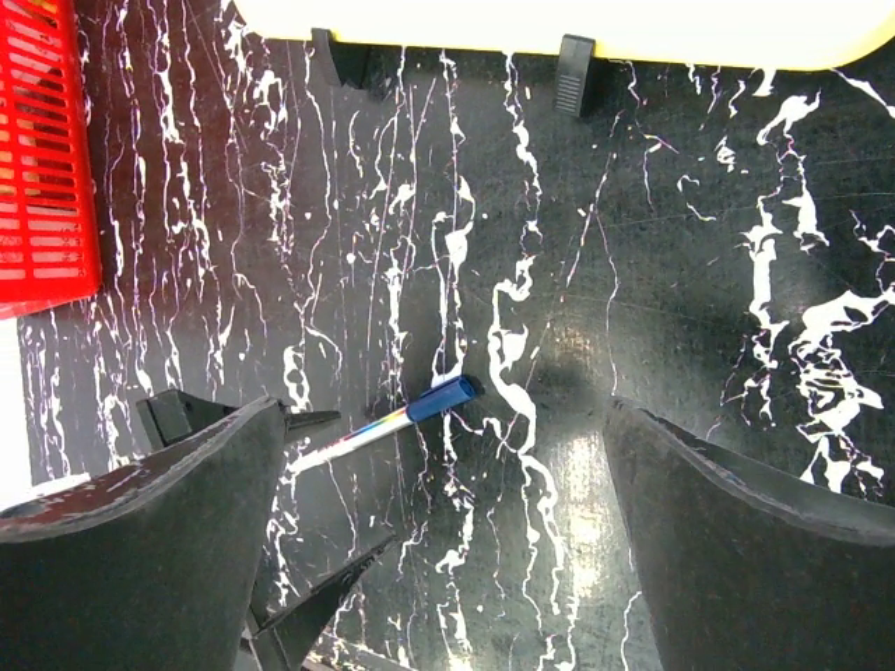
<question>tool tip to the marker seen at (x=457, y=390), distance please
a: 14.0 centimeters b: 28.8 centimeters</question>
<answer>a</answer>
